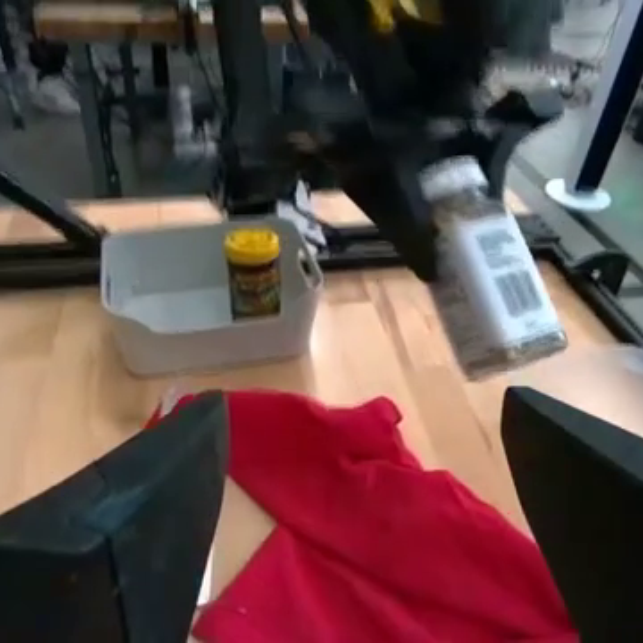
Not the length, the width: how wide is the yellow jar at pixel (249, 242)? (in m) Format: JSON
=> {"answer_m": 0.044}
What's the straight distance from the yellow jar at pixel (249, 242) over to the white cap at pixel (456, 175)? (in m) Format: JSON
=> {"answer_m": 0.254}
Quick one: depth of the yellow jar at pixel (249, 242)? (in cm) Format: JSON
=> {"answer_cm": 51.4}
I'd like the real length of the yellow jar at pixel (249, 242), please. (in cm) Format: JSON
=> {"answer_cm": 8.1}
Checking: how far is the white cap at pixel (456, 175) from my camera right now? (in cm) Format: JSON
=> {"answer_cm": 29.4}
